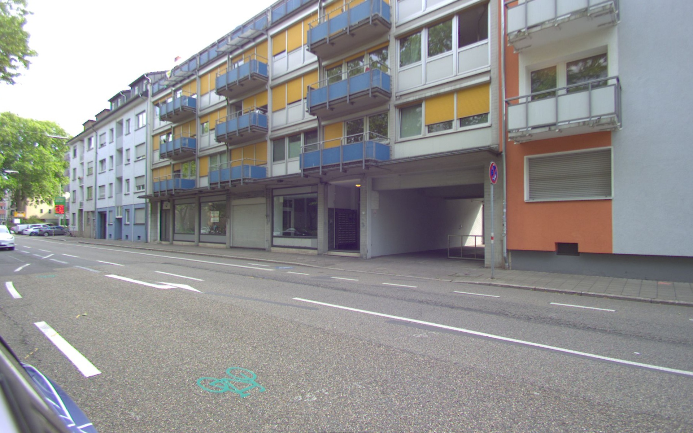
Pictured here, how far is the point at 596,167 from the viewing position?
10000 mm

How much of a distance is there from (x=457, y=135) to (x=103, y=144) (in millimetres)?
40903

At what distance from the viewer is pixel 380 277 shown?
35.9 ft

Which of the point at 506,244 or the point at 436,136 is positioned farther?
the point at 436,136

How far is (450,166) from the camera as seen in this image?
12.7 meters

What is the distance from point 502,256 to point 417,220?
7.21 metres

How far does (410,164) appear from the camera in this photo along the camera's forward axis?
13.1m

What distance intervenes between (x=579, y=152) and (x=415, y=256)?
7322mm

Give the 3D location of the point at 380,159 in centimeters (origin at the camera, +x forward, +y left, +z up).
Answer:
(1381, -153, 208)

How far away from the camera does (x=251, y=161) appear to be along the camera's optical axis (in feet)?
68.1

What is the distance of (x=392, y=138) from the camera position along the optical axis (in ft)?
47.0

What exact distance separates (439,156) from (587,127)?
159 inches

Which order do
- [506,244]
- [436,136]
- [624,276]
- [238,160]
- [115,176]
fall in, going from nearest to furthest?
[624,276]
[506,244]
[436,136]
[238,160]
[115,176]

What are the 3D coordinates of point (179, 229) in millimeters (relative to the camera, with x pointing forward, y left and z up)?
(27729, 12405, -1062)

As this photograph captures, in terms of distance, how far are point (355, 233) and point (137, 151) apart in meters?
24.7

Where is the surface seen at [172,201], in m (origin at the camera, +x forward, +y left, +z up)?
(27.44, 12.87, 1.00)

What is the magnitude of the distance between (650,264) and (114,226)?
4086 cm

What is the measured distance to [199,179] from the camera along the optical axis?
24.9 metres

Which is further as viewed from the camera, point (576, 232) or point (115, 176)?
point (115, 176)

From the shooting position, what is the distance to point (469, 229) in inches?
926

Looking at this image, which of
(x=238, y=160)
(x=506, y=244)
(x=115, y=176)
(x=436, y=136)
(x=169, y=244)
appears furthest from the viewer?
(x=115, y=176)

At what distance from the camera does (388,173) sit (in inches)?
567

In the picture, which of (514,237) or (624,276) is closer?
(624,276)
